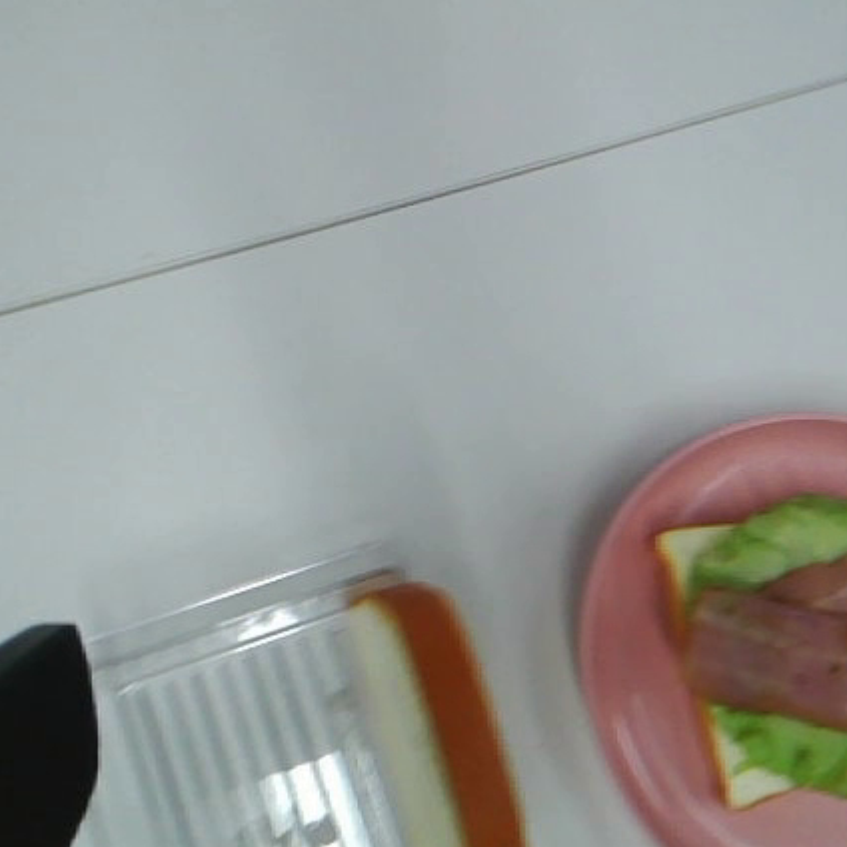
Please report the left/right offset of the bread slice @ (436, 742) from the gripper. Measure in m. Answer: 0.013 m left.
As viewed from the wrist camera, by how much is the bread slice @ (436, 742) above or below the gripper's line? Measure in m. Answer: 0.103 m down.
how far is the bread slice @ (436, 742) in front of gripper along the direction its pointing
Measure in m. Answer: 0.119 m.
